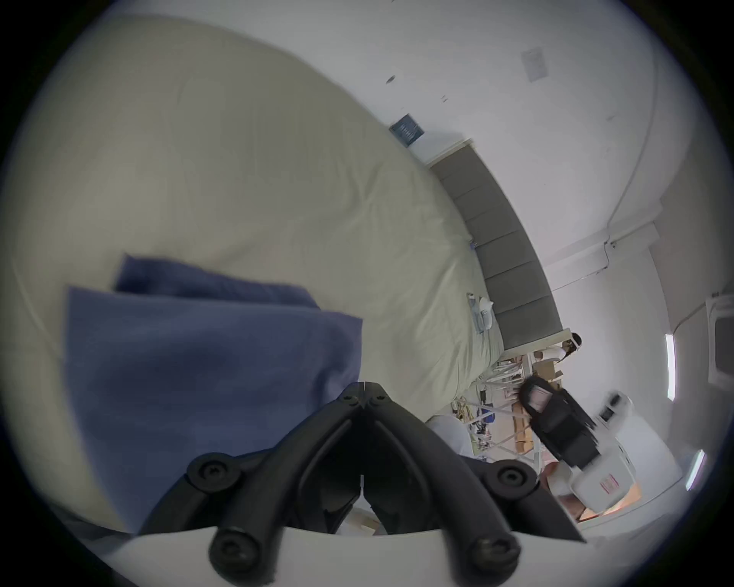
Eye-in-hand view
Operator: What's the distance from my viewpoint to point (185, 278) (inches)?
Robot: Approx. 4.5 inches
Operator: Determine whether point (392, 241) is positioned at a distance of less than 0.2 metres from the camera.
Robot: No
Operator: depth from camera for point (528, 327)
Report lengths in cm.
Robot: Approx. 73.7 centimetres
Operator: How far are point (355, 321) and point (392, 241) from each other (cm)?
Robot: Approx. 19.9 centimetres
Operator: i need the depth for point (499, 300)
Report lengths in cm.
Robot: Approx. 83.3 centimetres
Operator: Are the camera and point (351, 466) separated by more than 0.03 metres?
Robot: Yes
